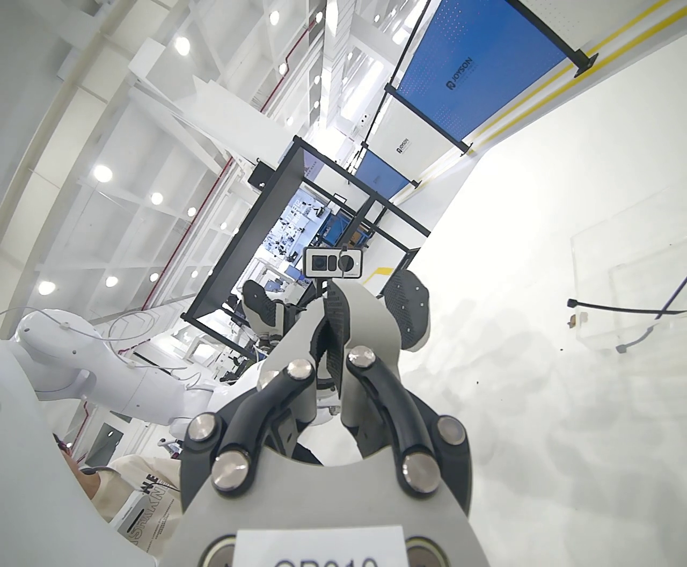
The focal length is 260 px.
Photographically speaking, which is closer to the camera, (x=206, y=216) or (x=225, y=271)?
(x=225, y=271)

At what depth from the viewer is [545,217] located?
0.29 metres

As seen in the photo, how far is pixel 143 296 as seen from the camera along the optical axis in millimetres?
4296

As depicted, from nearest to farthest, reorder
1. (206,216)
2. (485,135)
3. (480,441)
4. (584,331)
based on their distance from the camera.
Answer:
(584,331) → (480,441) → (485,135) → (206,216)

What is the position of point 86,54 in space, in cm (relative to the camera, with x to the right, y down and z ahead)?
(-225.2, -212.8, 208.6)

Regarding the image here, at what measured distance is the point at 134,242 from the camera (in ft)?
11.90

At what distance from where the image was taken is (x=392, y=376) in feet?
0.26

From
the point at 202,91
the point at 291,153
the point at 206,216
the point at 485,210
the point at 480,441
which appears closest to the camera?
the point at 480,441

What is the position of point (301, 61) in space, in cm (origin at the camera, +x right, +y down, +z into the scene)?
(-48.1, -352.7, 390.2)

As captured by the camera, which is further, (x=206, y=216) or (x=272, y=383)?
(x=206, y=216)

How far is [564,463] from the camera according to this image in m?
0.15

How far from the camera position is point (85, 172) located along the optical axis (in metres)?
2.48

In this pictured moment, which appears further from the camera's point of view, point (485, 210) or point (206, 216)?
point (206, 216)

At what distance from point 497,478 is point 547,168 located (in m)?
0.38

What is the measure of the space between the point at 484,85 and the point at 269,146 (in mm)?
2135

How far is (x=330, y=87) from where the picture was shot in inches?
163.36

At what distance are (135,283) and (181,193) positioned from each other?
158.7 cm

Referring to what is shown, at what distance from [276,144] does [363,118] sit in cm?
222.1

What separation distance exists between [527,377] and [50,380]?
24.17 inches

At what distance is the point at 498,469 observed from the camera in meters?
0.18

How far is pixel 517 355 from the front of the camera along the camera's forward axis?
0.746 feet

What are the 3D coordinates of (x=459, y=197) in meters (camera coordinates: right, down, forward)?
(0.273, -0.185, 0.546)

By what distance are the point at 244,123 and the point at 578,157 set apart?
127.80 inches
